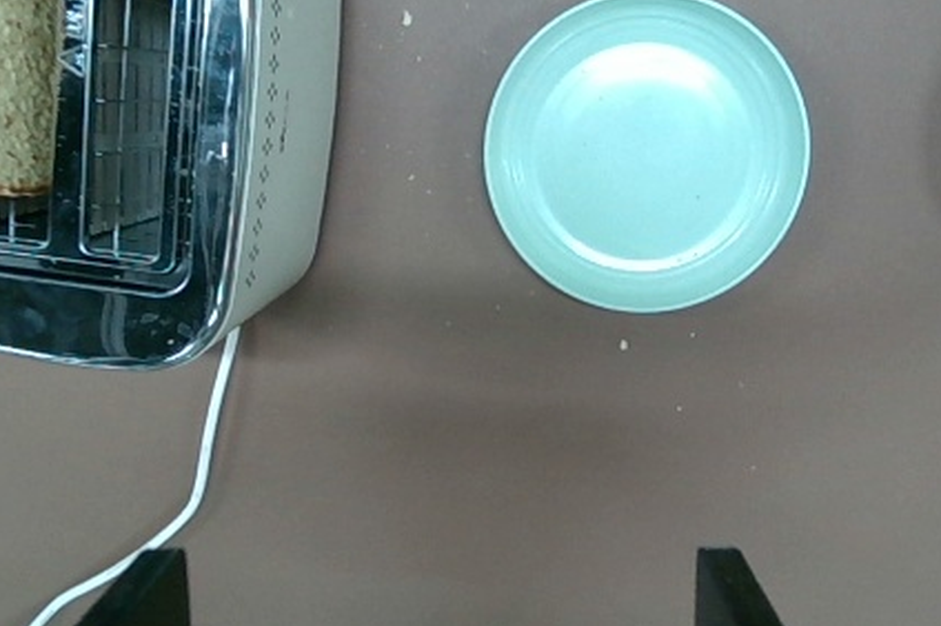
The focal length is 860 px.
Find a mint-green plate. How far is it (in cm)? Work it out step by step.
Position in the image: (649, 120)
Edges: (484, 150), (808, 150)
Span in pixels = 808 - 484 = 324 px
Actual span ~ 20.0 cm
Depth = focal length * actual span / span in pixels = 860 * 20.0 / 324 = 53.1 cm
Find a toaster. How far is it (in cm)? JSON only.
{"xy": [174, 225], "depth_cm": 39.0}
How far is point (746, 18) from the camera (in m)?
0.54
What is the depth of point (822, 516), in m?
0.59
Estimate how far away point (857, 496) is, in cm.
58.6
